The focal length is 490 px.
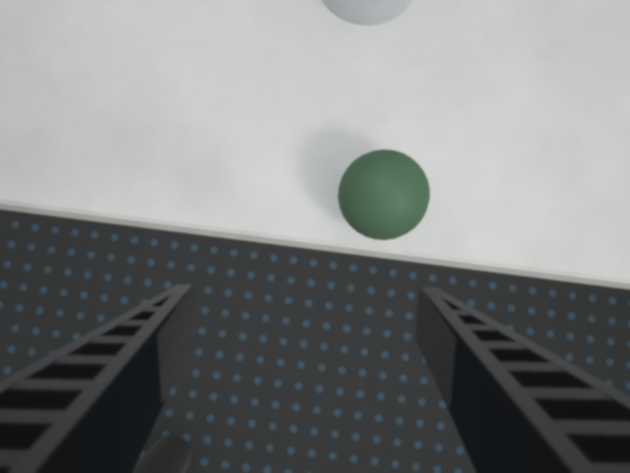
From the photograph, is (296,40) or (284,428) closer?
(296,40)

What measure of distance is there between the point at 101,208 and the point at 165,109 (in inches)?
2.41

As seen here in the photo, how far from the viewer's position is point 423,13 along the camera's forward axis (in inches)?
10.69

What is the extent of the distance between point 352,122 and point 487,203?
82 millimetres

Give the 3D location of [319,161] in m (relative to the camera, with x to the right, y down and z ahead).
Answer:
(0.002, -0.039, 0.257)

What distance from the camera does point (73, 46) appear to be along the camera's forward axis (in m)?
0.256

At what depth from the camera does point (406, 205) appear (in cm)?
21.6

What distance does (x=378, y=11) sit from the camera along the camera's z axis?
0.252 metres

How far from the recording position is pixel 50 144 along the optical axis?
0.249 metres

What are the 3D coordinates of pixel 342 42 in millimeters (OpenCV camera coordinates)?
(14, -104, 266)

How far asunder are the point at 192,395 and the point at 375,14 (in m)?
1.015

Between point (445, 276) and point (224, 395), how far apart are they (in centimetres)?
57.8

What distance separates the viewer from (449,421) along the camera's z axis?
1.129 m

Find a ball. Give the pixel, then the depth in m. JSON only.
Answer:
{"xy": [384, 194], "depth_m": 0.213}

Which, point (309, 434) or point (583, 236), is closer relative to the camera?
point (583, 236)

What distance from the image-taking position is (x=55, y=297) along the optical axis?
1105mm

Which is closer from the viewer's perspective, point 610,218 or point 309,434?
point 610,218

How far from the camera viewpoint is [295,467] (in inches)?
43.05
